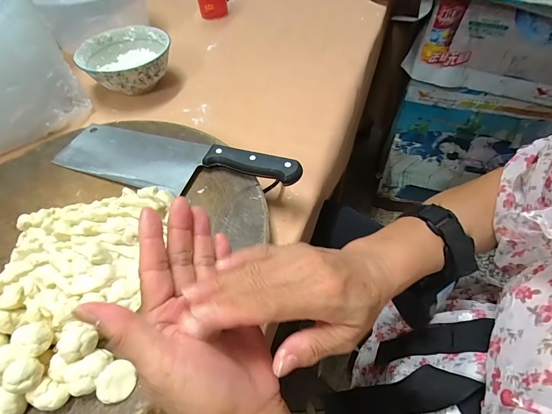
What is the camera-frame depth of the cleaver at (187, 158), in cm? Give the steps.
Opposite edges: (65, 145), (291, 185)
True size across the view: about 26.4 cm
Size in pixels = sqrt((291 - 65)^2 + (185 - 145)^2) = 230 px
Focal length: about 310 px
Depth = focal length * true size / size in pixels = 310 * 26.4 / 230 = 35.6 cm
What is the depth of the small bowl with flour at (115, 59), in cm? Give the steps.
Opposite edges: (73, 58), (168, 58)
True size across the view: about 16.0 cm
Size in pixels = 168 - 73 = 95 px
Depth = focal length * true size / size in pixels = 310 * 16.0 / 95 = 52.2 cm
